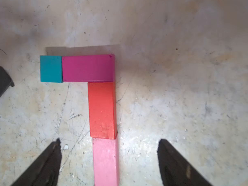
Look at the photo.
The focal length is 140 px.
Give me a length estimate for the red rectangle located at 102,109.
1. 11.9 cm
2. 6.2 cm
2
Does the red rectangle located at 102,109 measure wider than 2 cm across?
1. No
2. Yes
2
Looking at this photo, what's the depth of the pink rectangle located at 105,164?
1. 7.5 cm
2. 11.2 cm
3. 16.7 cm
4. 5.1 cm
3
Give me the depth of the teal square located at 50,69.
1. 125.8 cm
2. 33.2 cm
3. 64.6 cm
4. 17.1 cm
4
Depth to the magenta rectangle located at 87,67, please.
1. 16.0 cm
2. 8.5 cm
1
